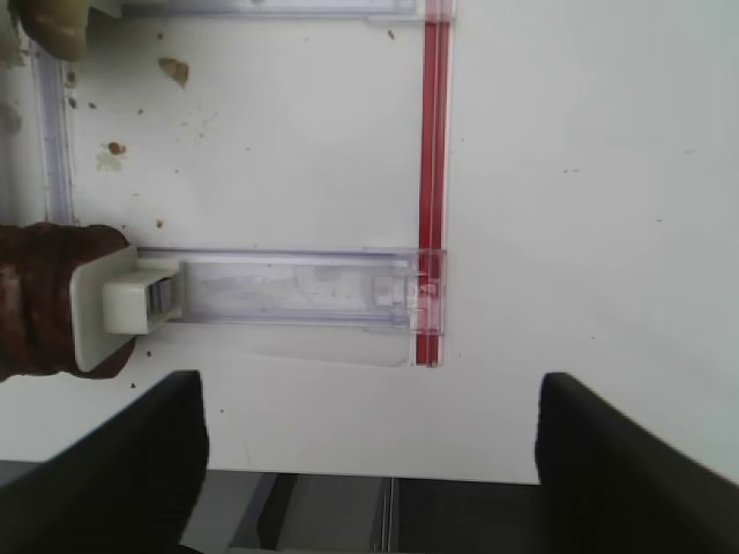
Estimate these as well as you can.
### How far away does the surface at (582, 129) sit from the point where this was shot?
Approximately 0.236 meters.

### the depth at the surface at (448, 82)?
Approximately 0.235 meters.

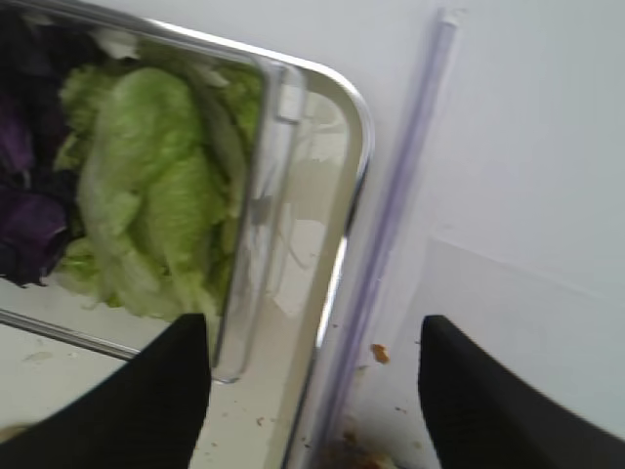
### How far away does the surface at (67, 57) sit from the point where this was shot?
Approximately 0.214 meters.

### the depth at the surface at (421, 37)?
Approximately 0.211 meters.

